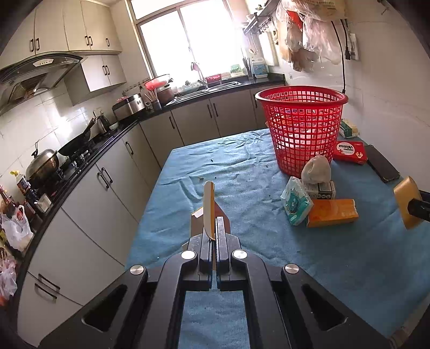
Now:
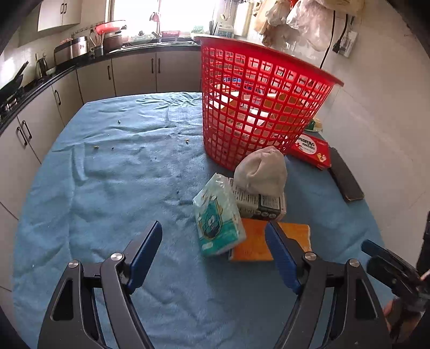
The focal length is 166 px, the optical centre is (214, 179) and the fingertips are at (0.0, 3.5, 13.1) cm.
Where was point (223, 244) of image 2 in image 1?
[302, 211]
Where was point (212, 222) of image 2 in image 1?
[294, 202]
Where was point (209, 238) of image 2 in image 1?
[293, 213]
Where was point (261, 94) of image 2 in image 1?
[303, 126]
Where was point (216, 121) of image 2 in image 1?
[284, 148]
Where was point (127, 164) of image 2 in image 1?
[230, 185]
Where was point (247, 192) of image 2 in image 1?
[310, 184]
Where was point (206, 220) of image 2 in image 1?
[290, 203]
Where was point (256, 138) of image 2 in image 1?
[308, 152]
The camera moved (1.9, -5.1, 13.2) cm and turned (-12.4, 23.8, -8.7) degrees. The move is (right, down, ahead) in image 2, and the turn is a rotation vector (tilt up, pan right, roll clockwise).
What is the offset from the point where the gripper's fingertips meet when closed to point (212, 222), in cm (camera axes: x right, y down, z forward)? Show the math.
In image 1: (294, 202)
Lens distortion: too large to triangulate
Estimated depth ≈ 15.8 cm
Right of the camera ≈ -0.1 cm
Down from the camera ≈ 4.3 cm
Offset = (right, down, depth) − fingertips = (-0.1, 4.3, 15.8) − (0.0, 3.5, 13.1) = (-0.1, 0.8, 2.7) cm
Would the fingertips close on that exact spot? no
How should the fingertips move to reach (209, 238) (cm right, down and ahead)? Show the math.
In image 1: (293, 213)
Lens distortion: too large to triangulate
Estimated depth ≈ 15.7 cm
Right of the camera ≈ -0.5 cm
Down from the camera ≈ 5.9 cm
Offset = (right, down, depth) − fingertips = (-0.5, 5.9, 15.7) − (0.0, 3.5, 13.1) = (-0.5, 2.4, 2.6) cm
Would the fingertips close on that exact spot? no
